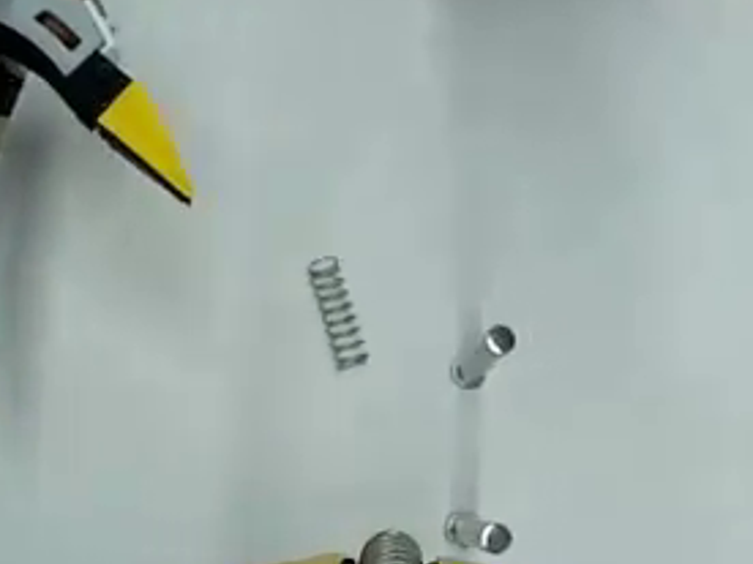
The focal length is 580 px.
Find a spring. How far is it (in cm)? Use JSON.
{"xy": [328, 284], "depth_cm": 27.5}
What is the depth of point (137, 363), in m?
0.257
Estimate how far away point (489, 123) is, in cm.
31.3
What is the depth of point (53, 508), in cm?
23.2
